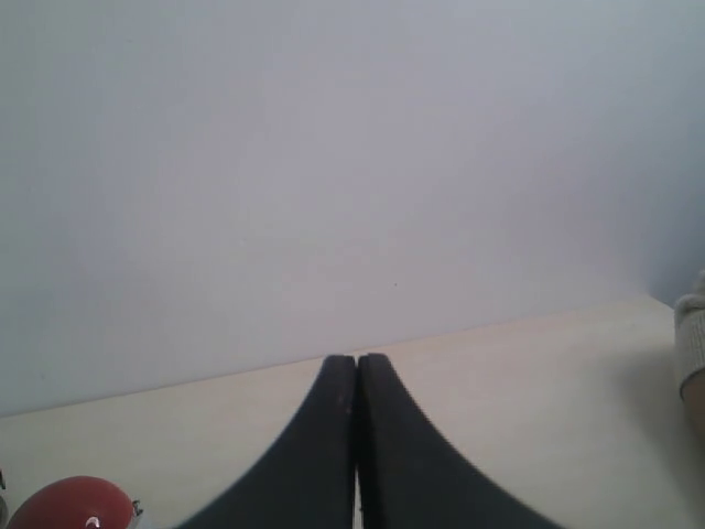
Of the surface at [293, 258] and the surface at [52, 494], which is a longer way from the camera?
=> the surface at [293, 258]
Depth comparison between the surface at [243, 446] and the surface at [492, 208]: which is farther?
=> the surface at [492, 208]
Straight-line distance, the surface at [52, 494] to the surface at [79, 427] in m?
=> about 0.257 m
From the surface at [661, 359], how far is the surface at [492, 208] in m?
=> about 0.235 m
